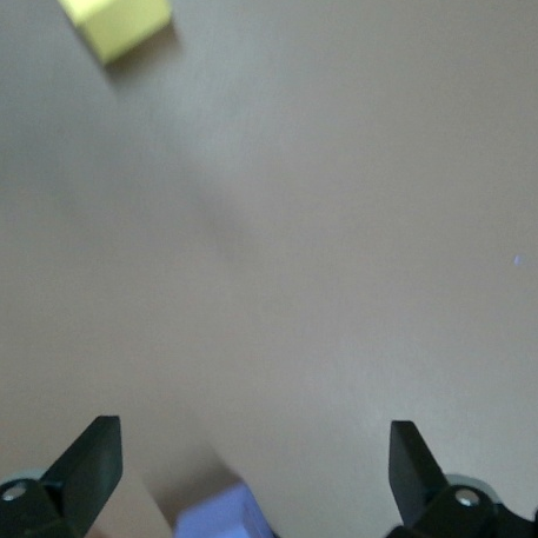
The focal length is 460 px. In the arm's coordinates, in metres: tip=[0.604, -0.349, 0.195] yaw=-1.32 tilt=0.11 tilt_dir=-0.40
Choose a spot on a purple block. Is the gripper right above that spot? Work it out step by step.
Purple block: at (225, 522)
Where the gripper would land: (255, 350)
Offset right in the picture ~ -0.024 m
Offset up in the picture ~ -0.114 m
Picture right, in the arm's axes = (cos(yaw), sin(yaw)) = (cos(-1.32), sin(-1.32)) = (0.248, -0.969)
Picture up, in the arm's axes = (-sin(yaw), cos(yaw)) = (0.969, 0.248)
Move = offset right * picture right + offset up * picture up = -0.024 * (0.248, -0.969) + (-0.114) * (0.969, 0.248) = (-0.116, -0.005) m
Goal = tip + move = (0.604, -0.349) + (-0.116, -0.005) = (0.488, -0.354) m
Length of the move = sqrt((-0.116)**2 + (-0.005)**2) = 0.116 m
Lined up (within 0.02 m)? 0.116 >= 0.02, so no
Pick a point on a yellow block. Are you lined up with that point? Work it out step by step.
Yellow block: at (114, 15)
Where the gripper would land: (255, 350)
Offset right in the picture ~ -0.091 m
Offset up in the picture ~ 0.240 m
Picture right, in the arm's axes = (cos(yaw), sin(yaw)) = (cos(-1.32), sin(-1.32)) = (0.248, -0.969)
Picture up, in the arm's axes = (-sin(yaw), cos(yaw)) = (0.969, 0.248)
Move = offset right * picture right + offset up * picture up = -0.091 * (0.248, -0.969) + 0.240 * (0.969, 0.248) = (0.210, 0.148) m
Goal = tip + move = (0.604, -0.349) + (0.210, 0.148) = (0.814, -0.201) m
Length of the move = sqrt(0.210**2 + 0.148**2) = 0.257 m
Lined up (within 0.02 m)? 0.257 >= 0.02, so no
